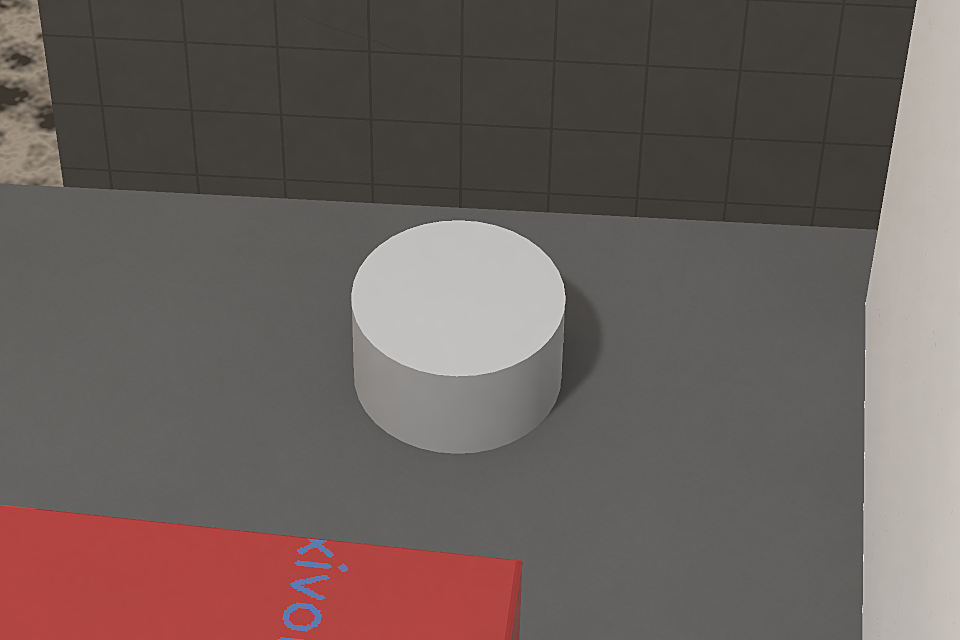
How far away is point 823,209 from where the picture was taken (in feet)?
3.335

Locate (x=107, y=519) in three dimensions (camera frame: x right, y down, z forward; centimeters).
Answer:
(-5.1, 2.7, 37.2)

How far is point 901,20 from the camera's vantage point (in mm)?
947

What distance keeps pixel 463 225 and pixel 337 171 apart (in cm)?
52.0

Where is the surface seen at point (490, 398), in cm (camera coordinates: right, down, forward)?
(0.2, 1.4, 48.2)

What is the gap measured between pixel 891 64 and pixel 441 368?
1.699 ft

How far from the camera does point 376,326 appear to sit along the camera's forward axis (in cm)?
48.4

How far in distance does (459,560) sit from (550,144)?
2.103 feet

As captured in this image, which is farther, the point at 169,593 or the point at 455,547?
the point at 455,547

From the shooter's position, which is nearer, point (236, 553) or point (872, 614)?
point (236, 553)

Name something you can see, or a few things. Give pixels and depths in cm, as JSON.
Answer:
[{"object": "cylinder", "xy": [458, 336], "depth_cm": 48.2}]

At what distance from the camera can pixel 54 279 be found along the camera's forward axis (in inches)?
20.46

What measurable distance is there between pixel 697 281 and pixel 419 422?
0.068 metres

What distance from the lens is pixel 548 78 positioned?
97.7cm

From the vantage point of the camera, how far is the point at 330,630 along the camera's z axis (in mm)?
360

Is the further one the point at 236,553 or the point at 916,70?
the point at 916,70

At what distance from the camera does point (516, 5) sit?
953 millimetres

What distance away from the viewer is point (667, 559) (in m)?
0.476
